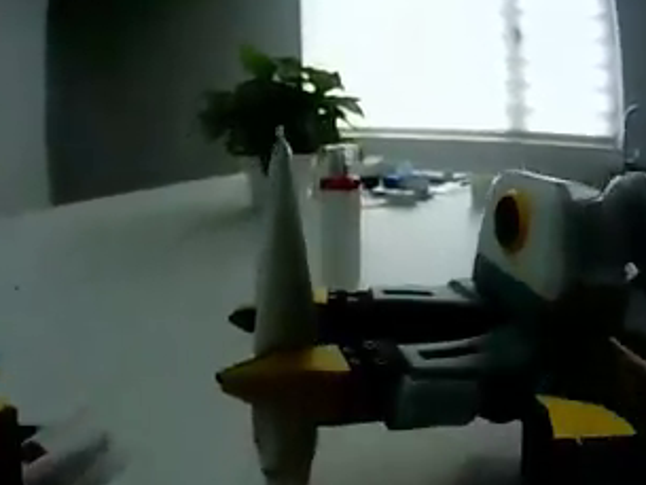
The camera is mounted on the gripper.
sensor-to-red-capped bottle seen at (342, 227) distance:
19.3 in.
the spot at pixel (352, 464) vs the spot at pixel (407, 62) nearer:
The spot at pixel (352, 464).
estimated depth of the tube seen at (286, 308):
6.5 in.
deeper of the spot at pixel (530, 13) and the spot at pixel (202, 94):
The spot at pixel (202, 94).
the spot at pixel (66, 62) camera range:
122.3 in.
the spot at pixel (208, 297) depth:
19.8 in.
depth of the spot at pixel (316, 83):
37.8 in.
